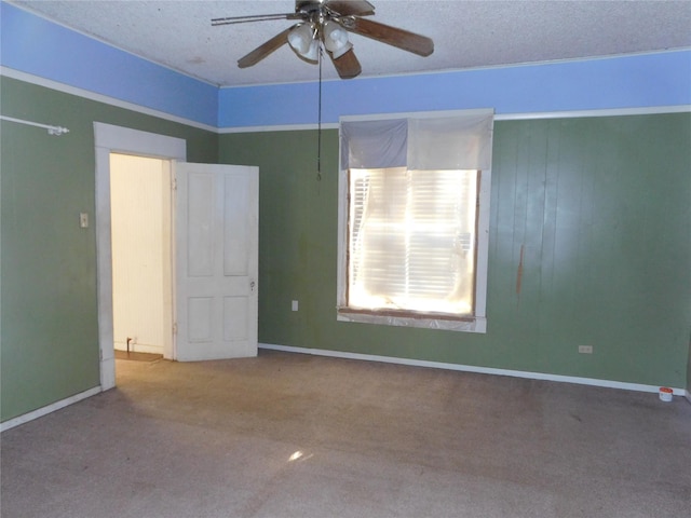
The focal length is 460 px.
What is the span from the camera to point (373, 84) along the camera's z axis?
471 cm

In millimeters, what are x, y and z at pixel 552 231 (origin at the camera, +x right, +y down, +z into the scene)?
(1907, -254, 4289)

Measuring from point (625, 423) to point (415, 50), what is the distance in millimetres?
3056

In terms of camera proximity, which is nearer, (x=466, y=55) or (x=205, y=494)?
(x=205, y=494)

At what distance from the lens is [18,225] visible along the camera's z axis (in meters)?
3.20

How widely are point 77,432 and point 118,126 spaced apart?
7.99 feet

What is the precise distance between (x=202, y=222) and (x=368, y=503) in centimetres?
320

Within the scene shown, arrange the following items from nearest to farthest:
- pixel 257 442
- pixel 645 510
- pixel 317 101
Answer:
1. pixel 645 510
2. pixel 257 442
3. pixel 317 101

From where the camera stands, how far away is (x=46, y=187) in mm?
3391

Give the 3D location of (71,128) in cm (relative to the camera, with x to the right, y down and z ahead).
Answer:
(-210, -100, 357)

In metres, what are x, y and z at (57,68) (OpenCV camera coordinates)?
(-2.13, -1.41, 3.44)

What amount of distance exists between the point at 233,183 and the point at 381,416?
2.71 m

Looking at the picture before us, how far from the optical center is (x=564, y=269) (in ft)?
14.0

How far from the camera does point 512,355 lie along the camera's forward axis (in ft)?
14.7

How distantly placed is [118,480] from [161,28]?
319 centimetres

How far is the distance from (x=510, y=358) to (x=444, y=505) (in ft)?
7.65

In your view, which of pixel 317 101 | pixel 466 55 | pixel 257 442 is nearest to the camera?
pixel 257 442

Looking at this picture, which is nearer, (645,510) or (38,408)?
(645,510)

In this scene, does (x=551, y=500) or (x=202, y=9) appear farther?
(x=202, y=9)

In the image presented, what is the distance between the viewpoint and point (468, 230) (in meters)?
4.51

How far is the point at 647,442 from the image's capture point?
3.16 metres

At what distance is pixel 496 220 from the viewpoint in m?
4.43

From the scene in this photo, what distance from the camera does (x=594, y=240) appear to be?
4191 millimetres
